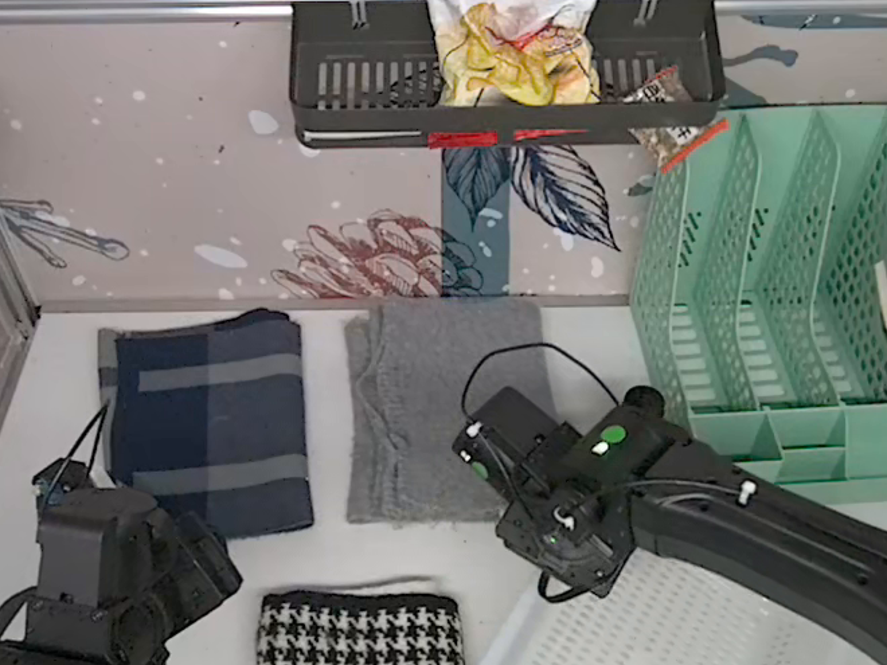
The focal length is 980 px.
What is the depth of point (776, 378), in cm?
115.4
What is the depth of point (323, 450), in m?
1.083
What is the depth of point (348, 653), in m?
0.889
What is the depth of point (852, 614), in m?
0.507
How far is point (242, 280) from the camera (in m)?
1.256
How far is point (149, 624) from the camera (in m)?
0.633
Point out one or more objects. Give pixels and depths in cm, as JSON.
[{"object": "navy plaid folded scarf", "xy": [210, 418], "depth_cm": 109.8}]
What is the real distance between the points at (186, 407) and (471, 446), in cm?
52.2
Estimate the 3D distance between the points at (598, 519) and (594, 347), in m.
0.602
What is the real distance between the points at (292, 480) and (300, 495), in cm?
2.3
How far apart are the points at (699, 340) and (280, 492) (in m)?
0.540
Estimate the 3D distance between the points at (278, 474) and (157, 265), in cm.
35.7
